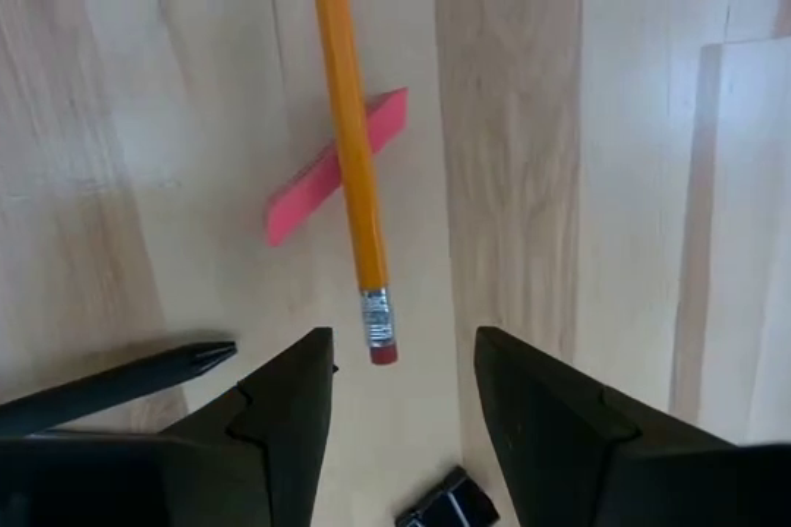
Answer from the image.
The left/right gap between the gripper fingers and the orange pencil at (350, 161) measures 0.5 inches to the left.
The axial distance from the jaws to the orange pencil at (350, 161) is 0.5 inches.
